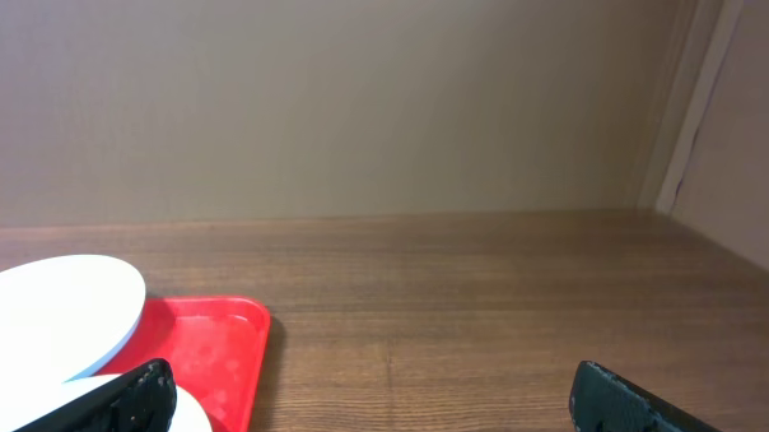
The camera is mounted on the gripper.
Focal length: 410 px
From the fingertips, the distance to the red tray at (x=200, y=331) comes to 33cm.
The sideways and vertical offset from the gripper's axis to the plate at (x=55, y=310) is 31cm left and 17cm down.
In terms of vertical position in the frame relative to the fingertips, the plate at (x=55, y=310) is further up.
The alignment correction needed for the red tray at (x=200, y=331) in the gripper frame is 16cm left and 17cm down.
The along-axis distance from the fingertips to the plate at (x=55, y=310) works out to 25cm.
